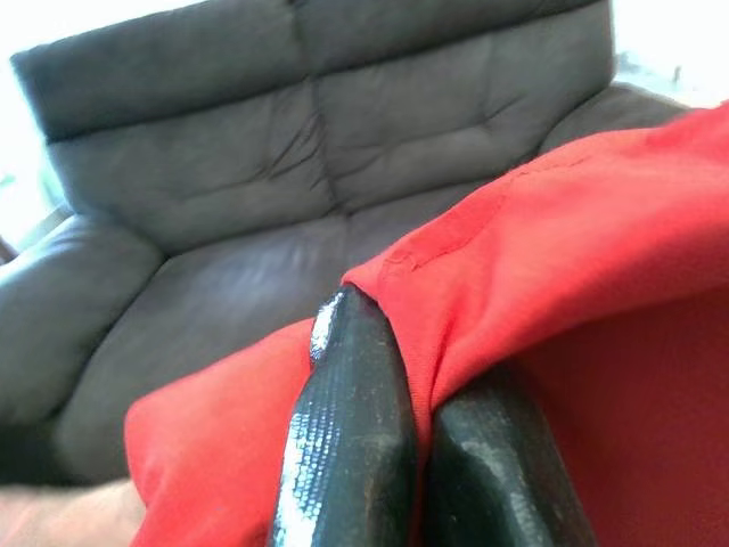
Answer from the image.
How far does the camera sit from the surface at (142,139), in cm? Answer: 102.9 cm or so.
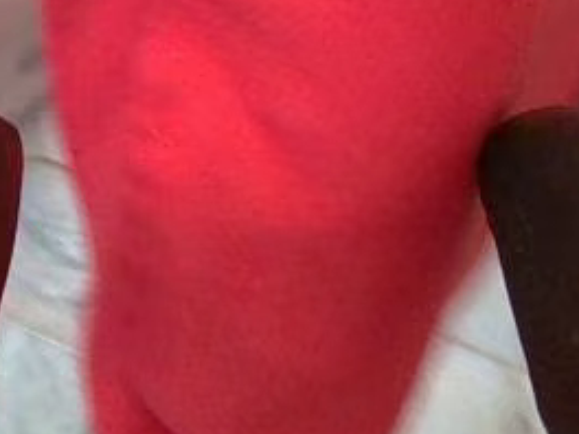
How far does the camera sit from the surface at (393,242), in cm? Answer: 9.9 cm or so.
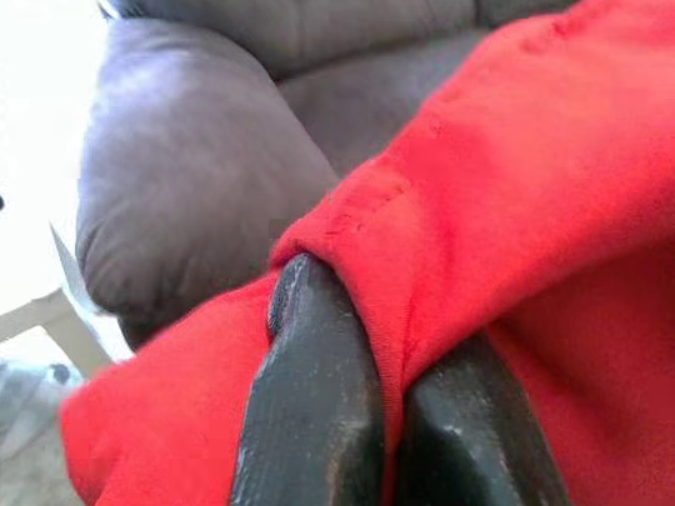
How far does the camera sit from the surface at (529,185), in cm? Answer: 6.7 cm or so.
